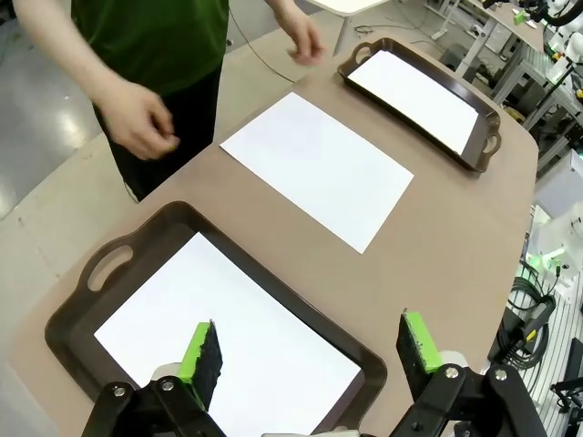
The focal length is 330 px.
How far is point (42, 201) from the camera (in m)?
1.260
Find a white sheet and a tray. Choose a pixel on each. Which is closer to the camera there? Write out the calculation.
White sheet: at (324, 167), depth ≈ 56.3 cm
Tray: at (485, 141), depth ≈ 69.6 cm
Depths: 56.3 < 69.6
Answer: white sheet
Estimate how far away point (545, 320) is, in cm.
62.5
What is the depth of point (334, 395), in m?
0.393
